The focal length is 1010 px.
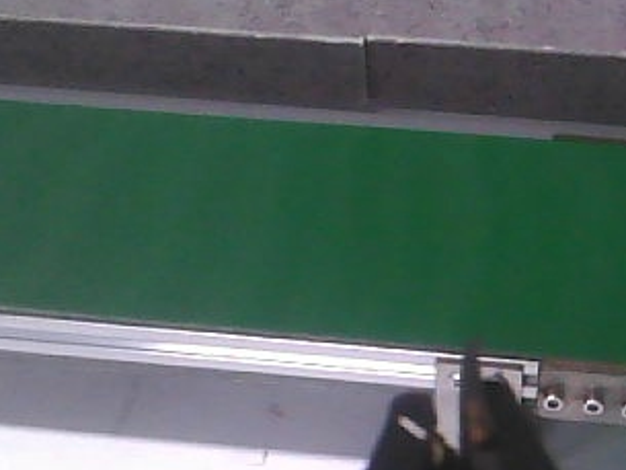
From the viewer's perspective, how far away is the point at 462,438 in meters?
0.099

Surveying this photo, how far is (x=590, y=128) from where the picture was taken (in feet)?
1.731

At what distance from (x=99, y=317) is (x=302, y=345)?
8.1 centimetres

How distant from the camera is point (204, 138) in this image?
19.72 inches

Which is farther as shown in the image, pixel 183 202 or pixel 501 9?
pixel 501 9

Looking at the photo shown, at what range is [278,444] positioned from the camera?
443 mm

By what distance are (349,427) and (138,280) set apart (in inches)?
4.37

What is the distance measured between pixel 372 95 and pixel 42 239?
0.626 feet

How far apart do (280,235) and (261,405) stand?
0.259 feet

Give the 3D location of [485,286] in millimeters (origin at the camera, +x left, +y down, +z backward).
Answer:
(-70, 21, -407)

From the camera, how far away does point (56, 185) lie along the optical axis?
48.0cm

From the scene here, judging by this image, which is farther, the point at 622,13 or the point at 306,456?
the point at 622,13

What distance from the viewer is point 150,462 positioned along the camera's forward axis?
1.450 ft

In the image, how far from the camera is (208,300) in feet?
1.354

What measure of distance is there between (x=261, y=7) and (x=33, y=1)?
125 mm

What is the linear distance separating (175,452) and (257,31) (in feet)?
0.730

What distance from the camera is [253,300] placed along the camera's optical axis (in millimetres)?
411

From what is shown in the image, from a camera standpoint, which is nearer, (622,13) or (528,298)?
(528,298)

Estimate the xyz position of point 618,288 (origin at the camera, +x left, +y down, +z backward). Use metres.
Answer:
(-0.124, 0.022, -0.400)

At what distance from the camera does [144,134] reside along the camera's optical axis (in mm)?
507

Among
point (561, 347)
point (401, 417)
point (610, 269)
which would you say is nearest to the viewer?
point (401, 417)

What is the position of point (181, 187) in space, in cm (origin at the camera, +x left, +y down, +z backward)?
(5.9, -2.2, -47.2)

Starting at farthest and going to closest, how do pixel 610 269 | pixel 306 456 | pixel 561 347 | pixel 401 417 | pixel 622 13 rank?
1. pixel 622 13
2. pixel 306 456
3. pixel 610 269
4. pixel 561 347
5. pixel 401 417
